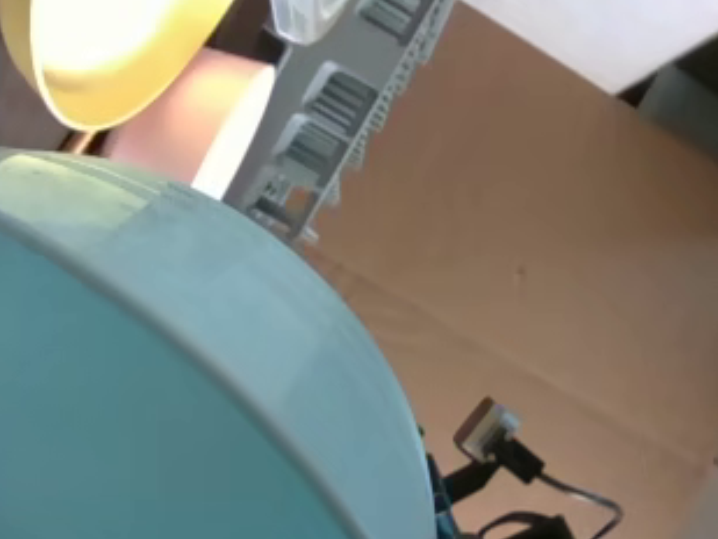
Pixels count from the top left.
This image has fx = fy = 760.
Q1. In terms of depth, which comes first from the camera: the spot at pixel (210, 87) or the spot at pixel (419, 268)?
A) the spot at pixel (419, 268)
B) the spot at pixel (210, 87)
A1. B)

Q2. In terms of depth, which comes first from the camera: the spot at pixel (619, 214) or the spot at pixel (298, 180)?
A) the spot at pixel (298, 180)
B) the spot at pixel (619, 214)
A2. A)

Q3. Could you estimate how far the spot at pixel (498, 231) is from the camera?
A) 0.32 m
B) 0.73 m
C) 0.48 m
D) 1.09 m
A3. D)

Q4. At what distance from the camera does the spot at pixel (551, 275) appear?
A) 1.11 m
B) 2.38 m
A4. A)

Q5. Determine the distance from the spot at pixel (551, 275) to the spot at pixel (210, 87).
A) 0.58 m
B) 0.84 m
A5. B)

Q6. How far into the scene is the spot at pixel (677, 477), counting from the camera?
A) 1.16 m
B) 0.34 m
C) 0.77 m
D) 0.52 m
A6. A)

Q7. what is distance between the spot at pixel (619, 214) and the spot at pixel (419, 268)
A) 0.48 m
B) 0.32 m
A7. B)

